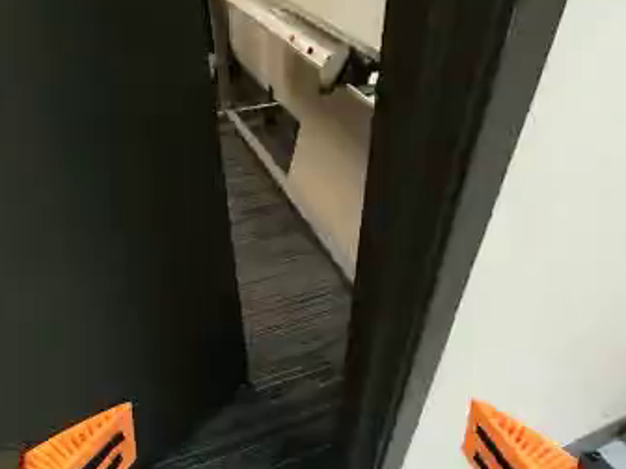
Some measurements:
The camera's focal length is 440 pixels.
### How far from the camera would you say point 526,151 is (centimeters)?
36 cm

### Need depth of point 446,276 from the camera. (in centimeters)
39 cm

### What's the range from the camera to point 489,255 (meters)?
0.41 m

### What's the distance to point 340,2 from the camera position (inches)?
43 in

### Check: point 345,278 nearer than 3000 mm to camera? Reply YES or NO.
YES

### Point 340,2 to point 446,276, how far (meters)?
0.90 m

